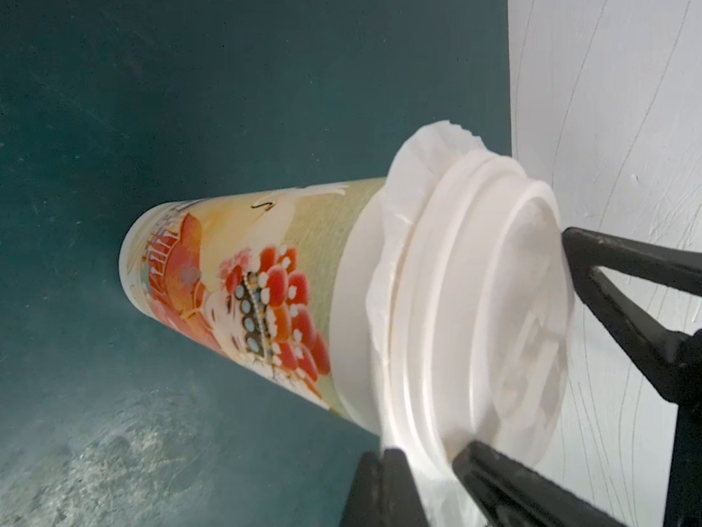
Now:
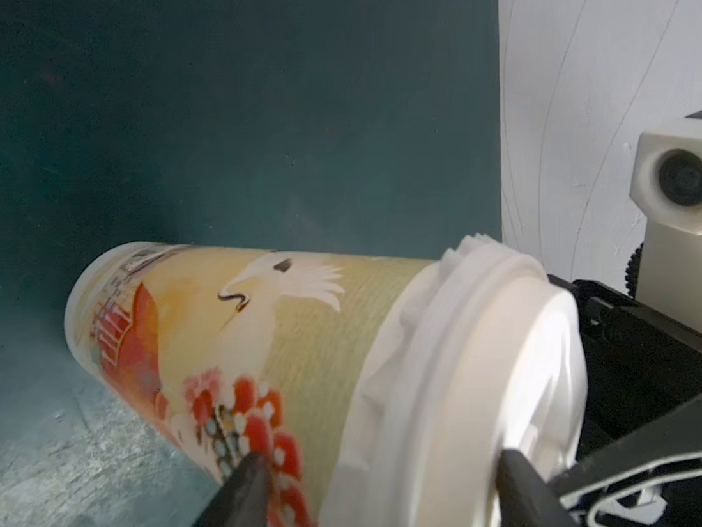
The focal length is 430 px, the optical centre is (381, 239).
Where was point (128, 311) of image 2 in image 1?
[176, 232]
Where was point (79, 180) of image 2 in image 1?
[145, 146]
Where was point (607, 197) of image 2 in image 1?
[616, 226]
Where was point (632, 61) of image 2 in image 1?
[635, 97]
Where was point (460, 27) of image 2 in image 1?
[472, 63]
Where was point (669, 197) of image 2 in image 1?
moved
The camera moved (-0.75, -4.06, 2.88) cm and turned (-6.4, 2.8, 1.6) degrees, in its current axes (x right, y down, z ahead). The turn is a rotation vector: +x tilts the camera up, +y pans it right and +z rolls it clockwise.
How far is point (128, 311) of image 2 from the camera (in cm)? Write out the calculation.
Match in image 1: (176, 232)
Lens distortion: small
Without the rotation = (176, 232) rotated by (6.4, -2.8, -1.6) degrees = (147, 189)
Shift in y = 189 − 311 = -122 px
Pixels from centre = 189 − 239 = -50 px
Depth = (focal length × move down − pixels from centre × move ahead) ÷ shift = (430 × (-4.06) − (-50) × 2.88) ÷ (-122) = (-1745.8 − (-144)) ÷ (-122) = -1601.8 ÷ (-122) = 13.1 cm
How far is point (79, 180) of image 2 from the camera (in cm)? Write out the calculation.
Match in image 1: (145, 146)
Lens distortion: small
Without the rotation = (145, 146) rotated by (6.4, -2.8, -1.6) degrees = (106, 98)
Shift in y = 98 − 180 = -82 px
Pixels from centre = 98 − 239 = -141 px
Depth = (focal length × move down − pixels from centre × move ahead) ÷ shift = (430 × (-4.06) − (-141) × 2.88) ÷ (-82) = (-1745.8 − (-406.08)) ÷ (-82) = -1339.72 ÷ (-82) = 16.3 cm
